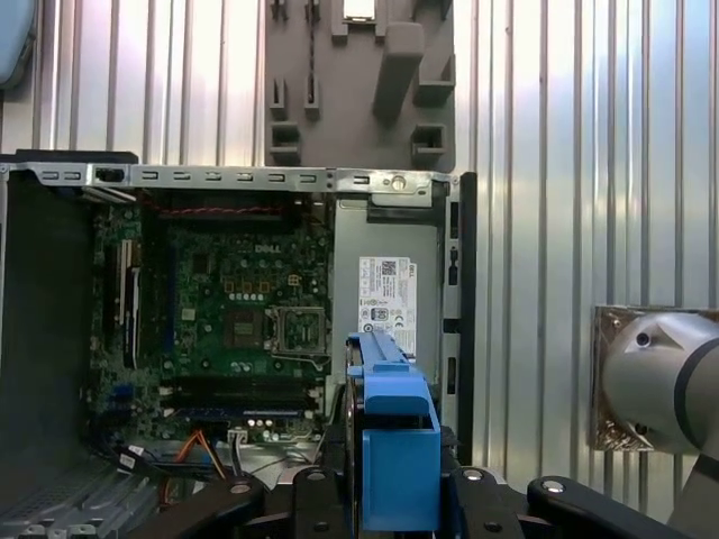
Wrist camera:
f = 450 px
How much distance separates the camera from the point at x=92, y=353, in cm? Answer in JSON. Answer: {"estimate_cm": 45.6}
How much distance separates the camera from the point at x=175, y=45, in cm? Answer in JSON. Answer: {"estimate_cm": 48.7}
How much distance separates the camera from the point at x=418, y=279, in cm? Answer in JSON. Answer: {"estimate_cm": 32.9}
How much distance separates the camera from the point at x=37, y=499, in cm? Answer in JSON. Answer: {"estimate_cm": 36.3}
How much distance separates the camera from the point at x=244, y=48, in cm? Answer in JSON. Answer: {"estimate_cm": 49.0}
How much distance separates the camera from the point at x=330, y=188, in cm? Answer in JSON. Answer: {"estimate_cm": 31.6}
